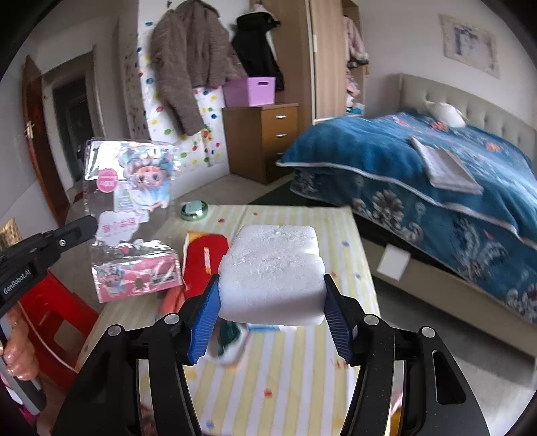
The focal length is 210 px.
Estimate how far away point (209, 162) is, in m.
1.558
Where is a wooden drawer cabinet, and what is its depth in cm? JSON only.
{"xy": [262, 141], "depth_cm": 132.6}
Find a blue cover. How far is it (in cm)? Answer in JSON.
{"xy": [420, 174], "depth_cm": 36.4}
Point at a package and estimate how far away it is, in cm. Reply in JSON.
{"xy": [129, 215], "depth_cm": 14.2}
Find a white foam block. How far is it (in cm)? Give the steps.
Pixel: (274, 268)
Opposite edges: (219, 275), (324, 275)
Size in pixels = 324 - 219 = 105 px
Actual size ~ 6.0 cm
Depth = focal length * actual size / size in pixels = 210 * 6.0 / 105 = 12.0 cm
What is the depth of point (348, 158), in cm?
44.6
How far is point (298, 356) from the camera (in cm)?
22.0
